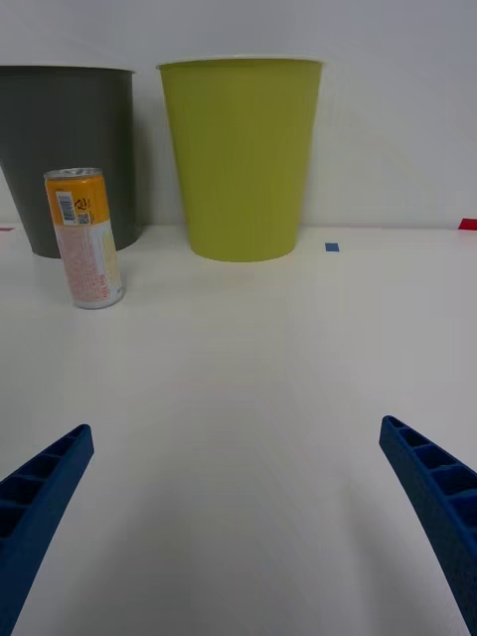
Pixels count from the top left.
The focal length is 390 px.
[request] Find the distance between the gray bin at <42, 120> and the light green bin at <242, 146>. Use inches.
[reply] around 9.3 in
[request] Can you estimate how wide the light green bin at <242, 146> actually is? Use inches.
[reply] around 6.6 in
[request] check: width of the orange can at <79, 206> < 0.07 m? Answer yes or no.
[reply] yes
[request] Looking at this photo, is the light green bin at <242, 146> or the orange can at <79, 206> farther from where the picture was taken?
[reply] the light green bin
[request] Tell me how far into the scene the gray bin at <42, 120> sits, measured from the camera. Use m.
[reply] around 0.447 m
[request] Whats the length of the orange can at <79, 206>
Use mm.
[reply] around 135 mm
